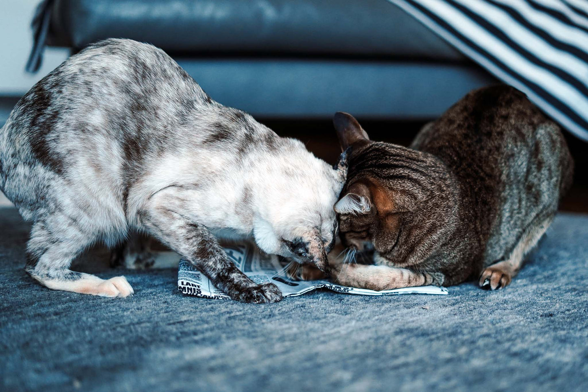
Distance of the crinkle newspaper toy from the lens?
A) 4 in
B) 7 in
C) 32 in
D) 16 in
C)
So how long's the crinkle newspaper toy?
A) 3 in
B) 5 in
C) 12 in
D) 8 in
C)
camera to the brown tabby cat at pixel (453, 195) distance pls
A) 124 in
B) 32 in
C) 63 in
B)
